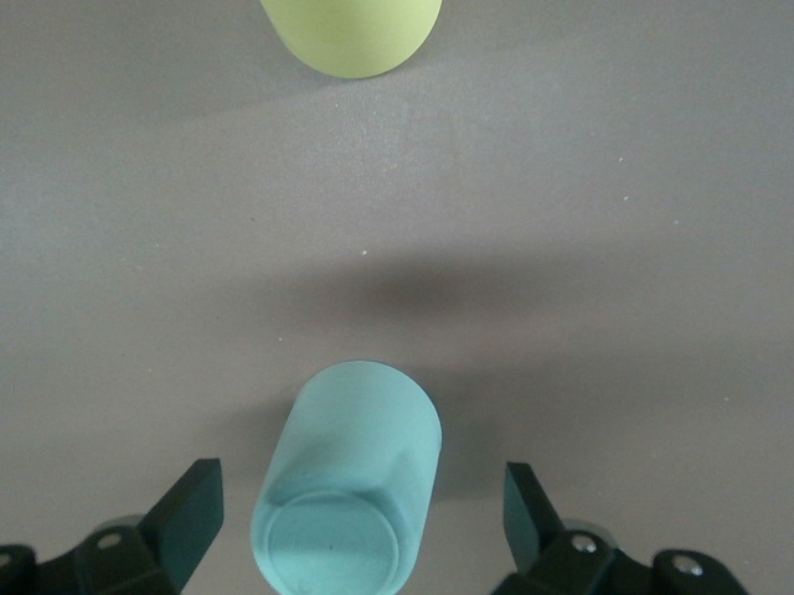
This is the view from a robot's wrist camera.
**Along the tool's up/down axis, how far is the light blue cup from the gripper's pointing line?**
Around 0.2 in down, I think.

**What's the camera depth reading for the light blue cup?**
Maybe 5.8 in.

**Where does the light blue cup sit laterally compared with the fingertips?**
Roughly 0.3 in left.

